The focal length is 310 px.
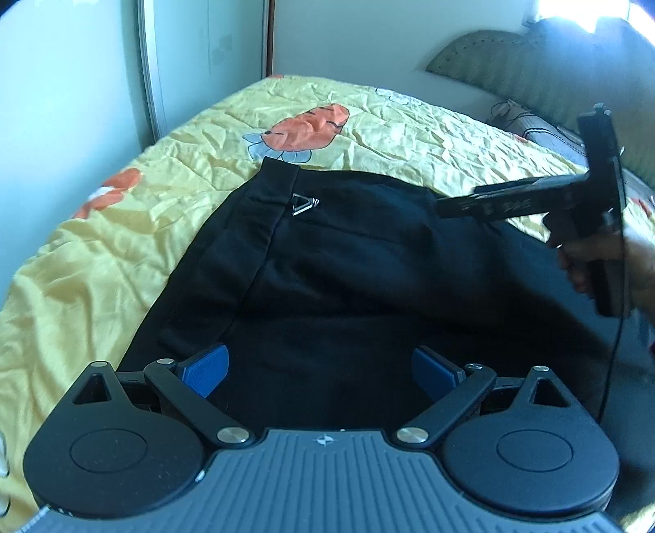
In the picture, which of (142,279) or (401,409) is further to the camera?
(142,279)

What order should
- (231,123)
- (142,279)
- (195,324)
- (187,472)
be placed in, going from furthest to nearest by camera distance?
(231,123)
(142,279)
(195,324)
(187,472)

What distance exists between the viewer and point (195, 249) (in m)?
0.217

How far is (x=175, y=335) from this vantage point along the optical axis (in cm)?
16.8

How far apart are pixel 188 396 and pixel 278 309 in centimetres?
11.2

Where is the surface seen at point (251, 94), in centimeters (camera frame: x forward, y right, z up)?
(46.4, -12.7, 31.8)

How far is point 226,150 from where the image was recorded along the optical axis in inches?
12.44

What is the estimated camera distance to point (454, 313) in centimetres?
19.7

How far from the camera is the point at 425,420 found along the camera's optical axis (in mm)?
67

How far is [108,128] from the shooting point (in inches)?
21.42

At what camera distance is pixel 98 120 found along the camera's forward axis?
50.4 cm

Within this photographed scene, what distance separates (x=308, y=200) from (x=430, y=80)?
1200 millimetres

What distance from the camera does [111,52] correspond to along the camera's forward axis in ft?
1.426

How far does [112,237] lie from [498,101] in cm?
142.3

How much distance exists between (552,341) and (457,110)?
1276 millimetres

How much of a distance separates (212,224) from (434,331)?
0.186 metres

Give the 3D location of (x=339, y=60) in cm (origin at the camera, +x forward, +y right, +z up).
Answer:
(110.7, 7.2, 94.3)

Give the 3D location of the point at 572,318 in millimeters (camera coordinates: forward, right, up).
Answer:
(195, 214, -38)

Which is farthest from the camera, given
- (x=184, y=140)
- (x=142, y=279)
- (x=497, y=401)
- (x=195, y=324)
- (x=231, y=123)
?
(x=231, y=123)

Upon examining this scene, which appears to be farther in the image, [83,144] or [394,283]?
[83,144]

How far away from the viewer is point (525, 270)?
22.5 centimetres

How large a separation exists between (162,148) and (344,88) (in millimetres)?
394

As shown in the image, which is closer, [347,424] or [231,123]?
[347,424]
